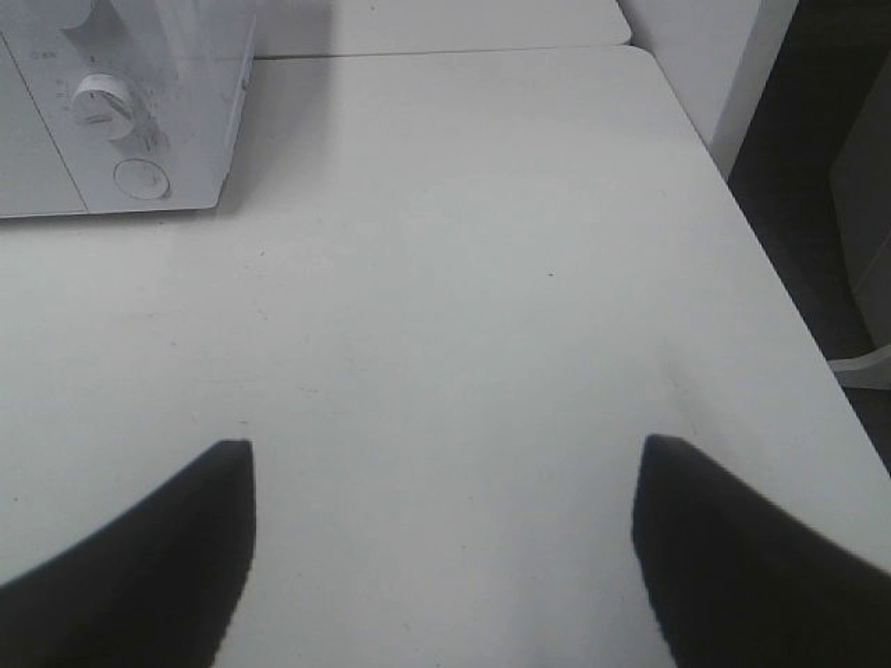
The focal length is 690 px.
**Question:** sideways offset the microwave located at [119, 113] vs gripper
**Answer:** The lateral offset of the microwave located at [119, 113] from the gripper fingertips is 0.195m to the left.

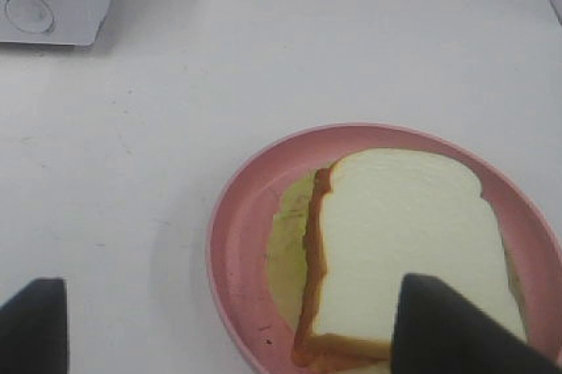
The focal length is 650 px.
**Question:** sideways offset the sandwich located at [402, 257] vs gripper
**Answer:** The lateral offset of the sandwich located at [402, 257] from the gripper fingertips is 0.097m to the right.

